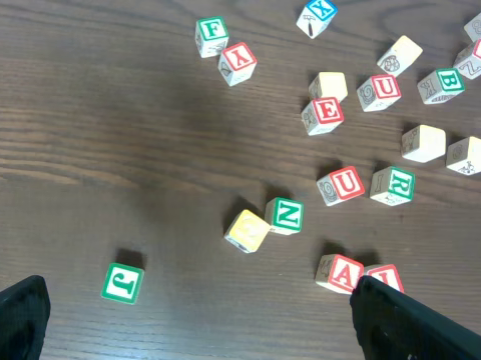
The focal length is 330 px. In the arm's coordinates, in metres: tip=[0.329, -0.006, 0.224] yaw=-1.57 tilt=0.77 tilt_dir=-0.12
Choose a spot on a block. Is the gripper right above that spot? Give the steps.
Block: at (472, 151)
Where the gripper would land: (169, 286)
Error right in the image: about 0.326 m
Error up in the image: about 0.143 m
Image right, in the arm's axes = (cos(yaw), sin(yaw)) = (cos(-1.57), sin(-1.57)) = (0.001, -1.000)
Image up, in the arm's axes = (-sin(yaw), cos(yaw)) = (1.000, 0.001)
Move = error right * image right + error up * image up = 0.326 * (0.001, -1.000) + 0.143 * (1.000, 0.001) = (0.143, -0.326) m
Target = tip + move = (0.329, -0.006) + (0.143, -0.326) = (0.472, -0.332) m
Distance to move = sqrt(0.143^2 + (-0.326)^2) = 0.356 m
Lined up (within 0.02 m)? 0.356 >= 0.02, so no
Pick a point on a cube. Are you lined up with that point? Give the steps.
Cube: at (341, 186)
Where the gripper would land: (169, 286)
Error right in the image: about 0.169 m
Error up in the image: about 0.098 m
Image right, in the arm's axes = (cos(yaw), sin(yaw)) = (cos(-1.57), sin(-1.57)) = (0.001, -1.000)
Image up, in the arm's axes = (-sin(yaw), cos(yaw)) = (1.000, 0.001)
Move = error right * image right + error up * image up = 0.169 * (0.001, -1.000) + 0.098 * (1.000, 0.001) = (0.098, -0.169) m
Target = tip + move = (0.329, -0.006) + (0.098, -0.169) = (0.427, -0.175) m
Distance to move = sqrt(0.098^2 + (-0.169)^2) = 0.195 m
Lined up (within 0.02 m)? 0.195 >= 0.02, so no
